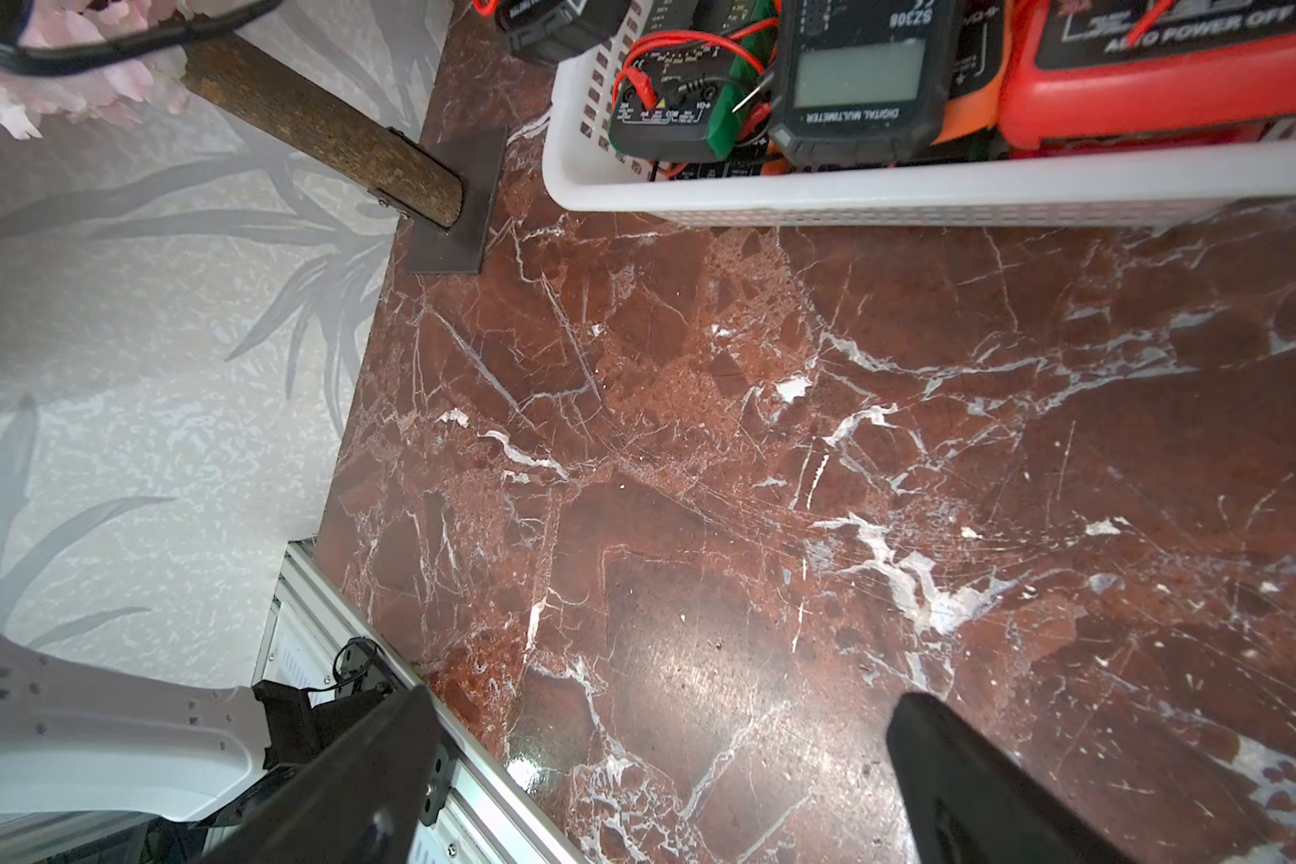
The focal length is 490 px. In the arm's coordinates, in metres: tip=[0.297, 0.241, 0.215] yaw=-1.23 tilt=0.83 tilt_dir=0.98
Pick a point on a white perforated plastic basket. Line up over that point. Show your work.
White perforated plastic basket: pixel (1157, 187)
Going straight down, the gripper lands at: (869, 593)
Error right in the picture ≈ 0.107 m
Error up in the picture ≈ 0.125 m
Picture right, in the arm's axes = (cos(yaw), sin(yaw)) = (cos(-1.23), sin(-1.23)) = (0.334, -0.942)
Picture up, in the arm's axes = (-sin(yaw), cos(yaw)) = (0.942, 0.334)
Move = error right * picture right + error up * picture up = 0.107 * (0.334, -0.942) + 0.125 * (0.942, 0.334) = (0.153, -0.059) m
New position = tip + move = (0.297, 0.241) + (0.153, -0.059) = (0.450, 0.182) m
Length of the move = sqrt(0.153^2 + (-0.059)^2) = 0.164 m
Already lined up (within 0.02 m)? 0.164 >= 0.02, so no
